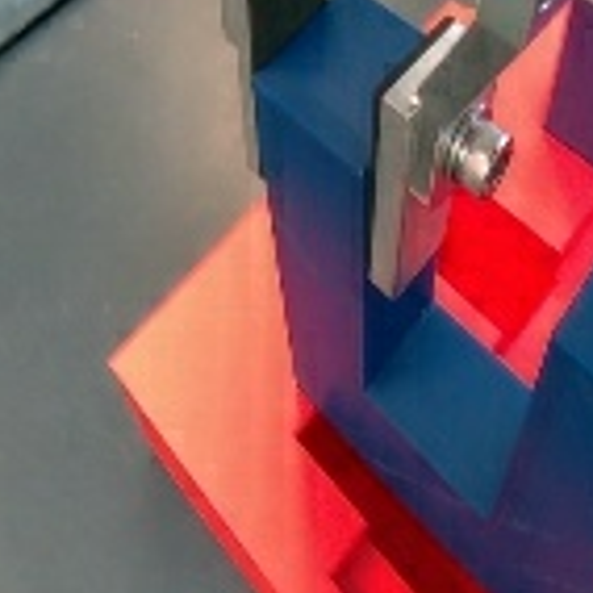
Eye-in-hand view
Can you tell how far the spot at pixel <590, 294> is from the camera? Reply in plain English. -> The estimated depth of the spot at pixel <590, 294> from the camera is 0.108 meters.
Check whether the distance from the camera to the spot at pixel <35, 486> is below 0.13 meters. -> no
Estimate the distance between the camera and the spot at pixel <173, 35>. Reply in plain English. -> The range from the camera to the spot at pixel <173, 35> is 0.381 meters.
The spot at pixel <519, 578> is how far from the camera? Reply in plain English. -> From the viewpoint of this photo, the spot at pixel <519, 578> is 0.163 meters away.
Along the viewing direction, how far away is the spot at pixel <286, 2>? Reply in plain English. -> In camera coordinates, the spot at pixel <286, 2> has a depth of 0.134 meters.
